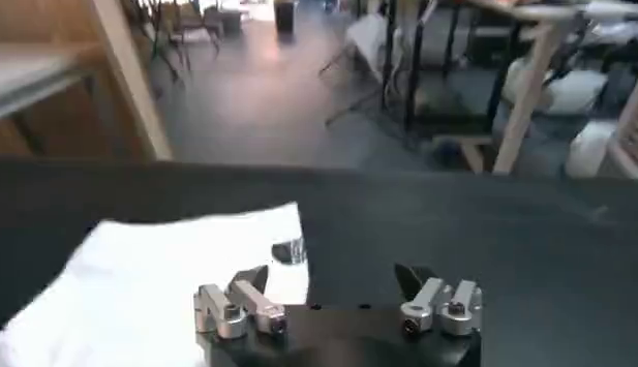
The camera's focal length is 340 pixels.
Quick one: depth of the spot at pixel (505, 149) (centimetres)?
Maybe 152.9 centimetres.

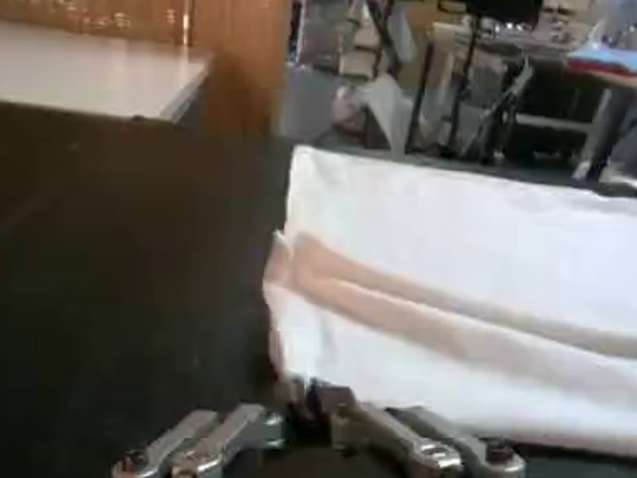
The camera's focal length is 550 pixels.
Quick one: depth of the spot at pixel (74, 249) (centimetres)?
Maybe 31.7 centimetres.

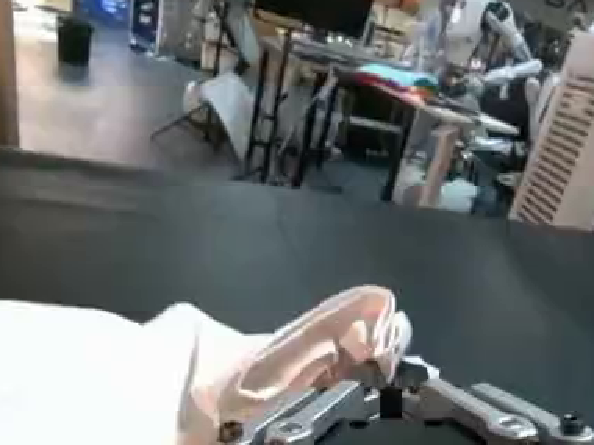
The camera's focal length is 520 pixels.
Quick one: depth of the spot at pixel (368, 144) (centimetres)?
Maybe 435.5 centimetres.

